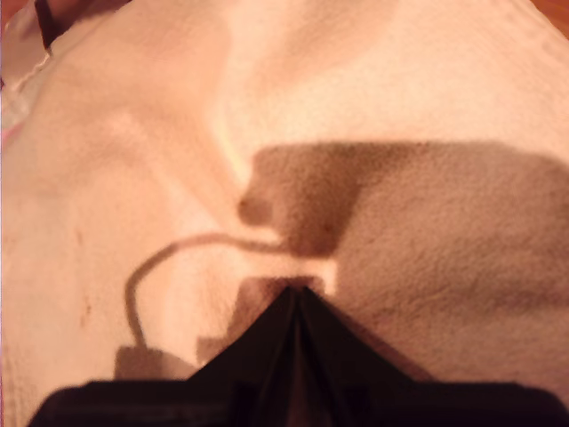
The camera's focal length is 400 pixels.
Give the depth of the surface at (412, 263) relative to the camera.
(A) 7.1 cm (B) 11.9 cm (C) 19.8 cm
B

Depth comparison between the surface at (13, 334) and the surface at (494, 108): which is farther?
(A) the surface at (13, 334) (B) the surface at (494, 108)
A

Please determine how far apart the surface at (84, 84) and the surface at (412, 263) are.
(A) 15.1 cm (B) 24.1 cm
A

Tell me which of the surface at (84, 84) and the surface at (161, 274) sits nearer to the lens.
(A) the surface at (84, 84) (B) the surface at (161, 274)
B

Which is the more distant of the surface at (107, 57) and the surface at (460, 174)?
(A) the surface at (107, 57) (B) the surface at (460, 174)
A

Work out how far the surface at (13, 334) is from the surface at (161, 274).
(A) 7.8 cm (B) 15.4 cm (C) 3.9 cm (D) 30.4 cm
A

